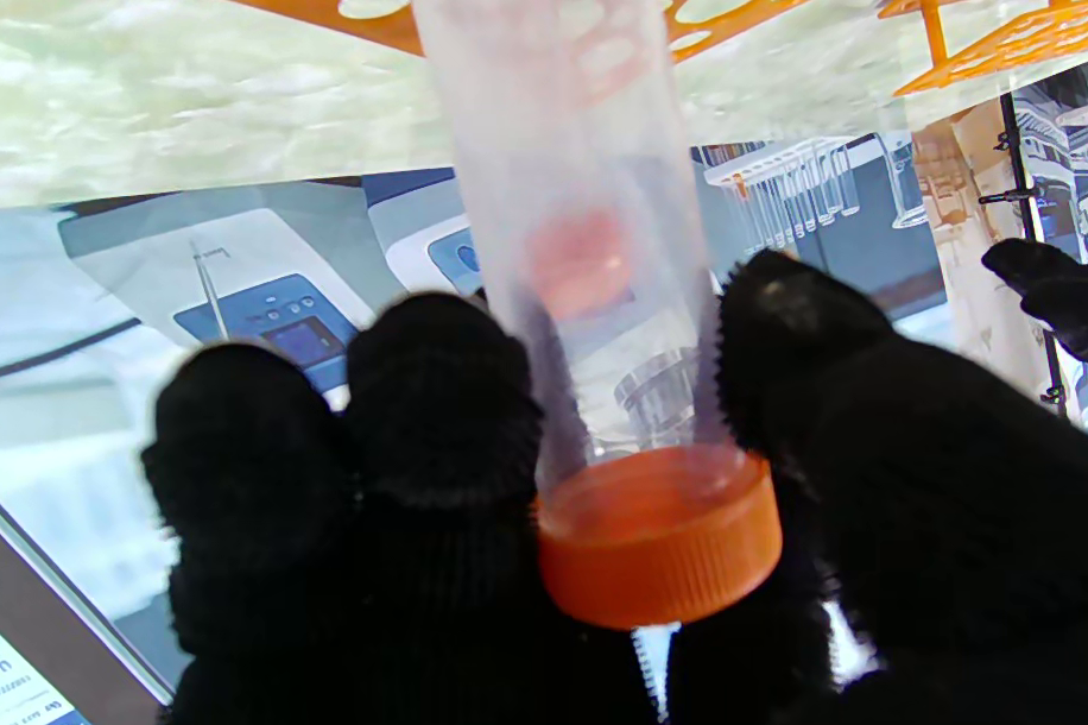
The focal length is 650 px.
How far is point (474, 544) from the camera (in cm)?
8.8
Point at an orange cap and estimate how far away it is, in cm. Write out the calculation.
Location: (657, 540)
Edge pixels: (539, 558), (778, 518)
Apparent size = √((778 - 539)² + (558 - 518)²) = 242 px
Physical size ≈ 3.6 cm
Depth = focal length × physical size / apparent size = 650 × 3.6 / 242 = 9.7 cm
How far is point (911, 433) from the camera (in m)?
0.064
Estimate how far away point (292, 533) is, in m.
0.079
